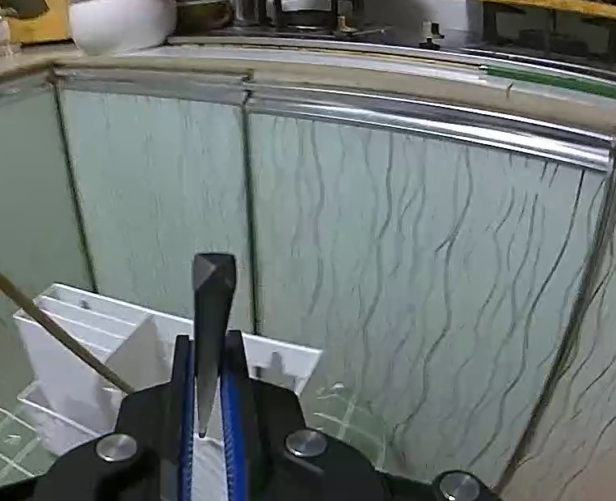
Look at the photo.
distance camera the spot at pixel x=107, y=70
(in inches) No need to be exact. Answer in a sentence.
The camera depth at the spot at pixel x=107, y=70 is 29 inches.
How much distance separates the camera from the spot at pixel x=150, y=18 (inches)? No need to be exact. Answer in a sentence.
The camera sees the spot at pixel x=150, y=18 at a depth of 28 inches.
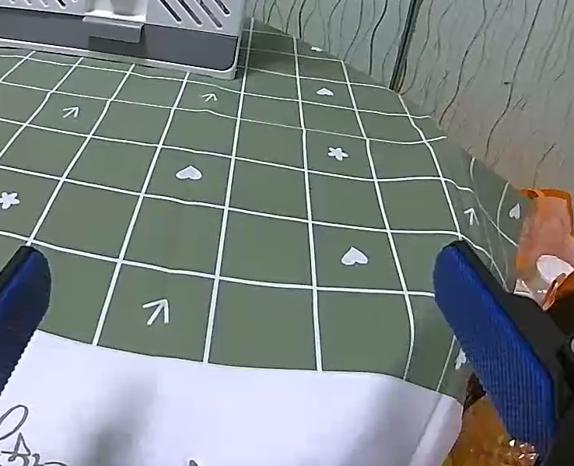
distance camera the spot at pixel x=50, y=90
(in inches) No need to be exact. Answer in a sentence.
The camera depth at the spot at pixel x=50, y=90 is 13 inches.
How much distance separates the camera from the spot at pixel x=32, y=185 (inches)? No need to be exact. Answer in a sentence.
The camera sees the spot at pixel x=32, y=185 at a depth of 10 inches.
